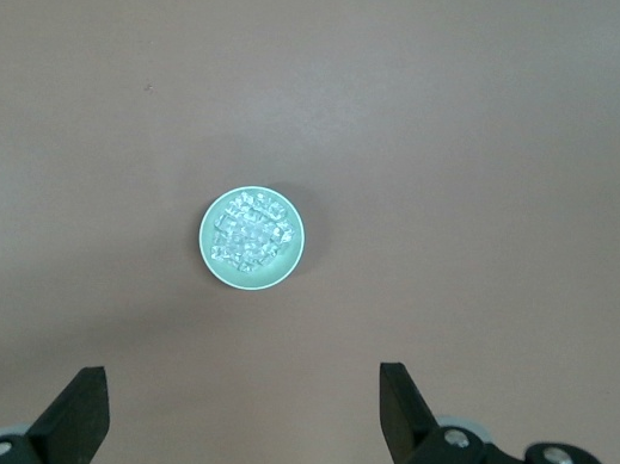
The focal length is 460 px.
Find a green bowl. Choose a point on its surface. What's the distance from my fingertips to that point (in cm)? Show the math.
Where the fingertips would meet: at (244, 372), depth ~ 16.4 cm
Green bowl: at (265, 277), depth ~ 61.3 cm
Forward = object depth - fingertip depth = 61.3 - 16.4 = 44.9 cm
Right of the fingertips ~ -0.1 cm
Down from the fingertips ~ 3.6 cm
Straight-line distance = sqrt(forward**2 + right**2 + down**2) = sqrt(44.9**2 + (-0.1)**2 + 3.6**2) = 45.0 cm
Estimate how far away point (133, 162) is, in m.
0.626
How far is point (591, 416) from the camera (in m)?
0.696
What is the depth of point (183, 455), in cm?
66.5
